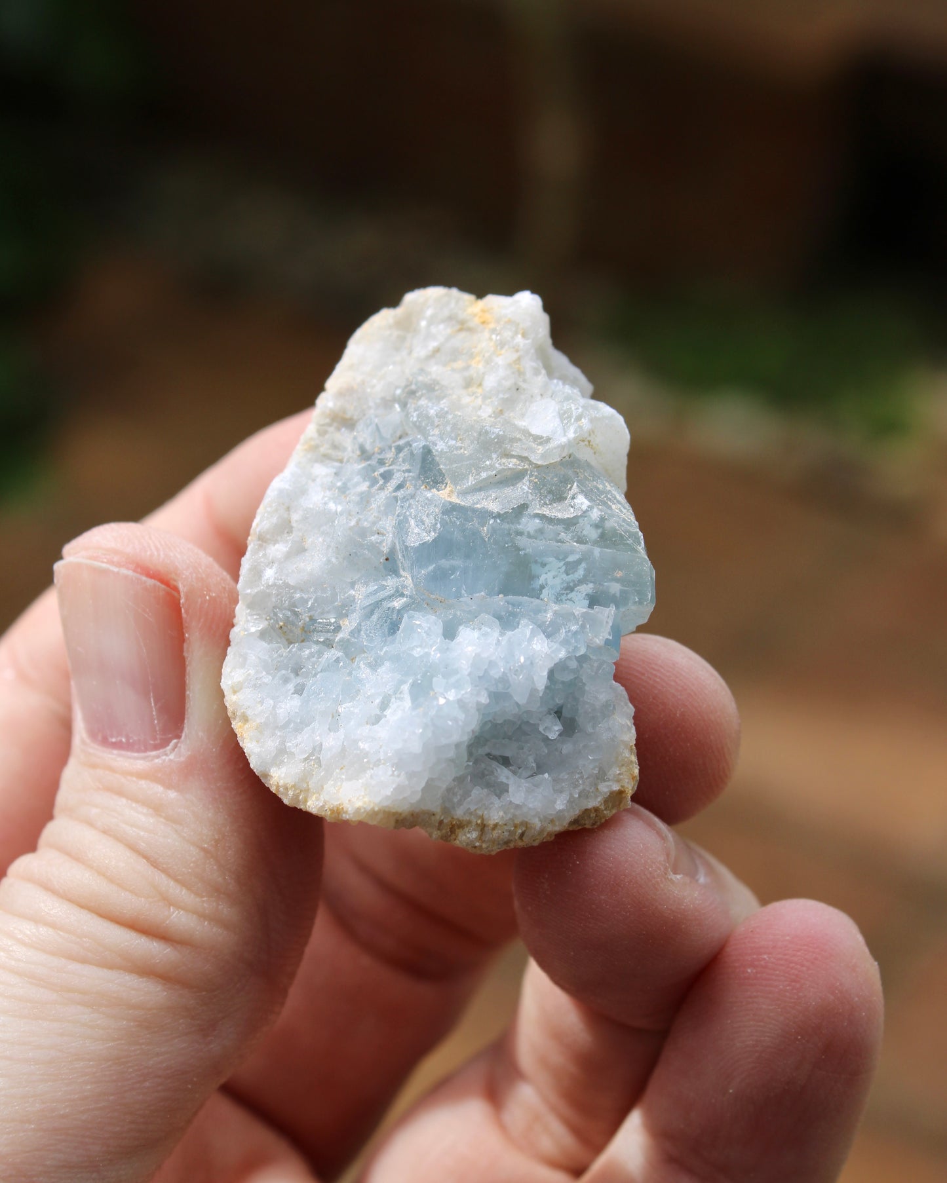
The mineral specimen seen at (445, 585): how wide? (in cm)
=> 3.2 cm.
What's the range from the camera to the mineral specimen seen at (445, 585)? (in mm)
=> 145 mm.
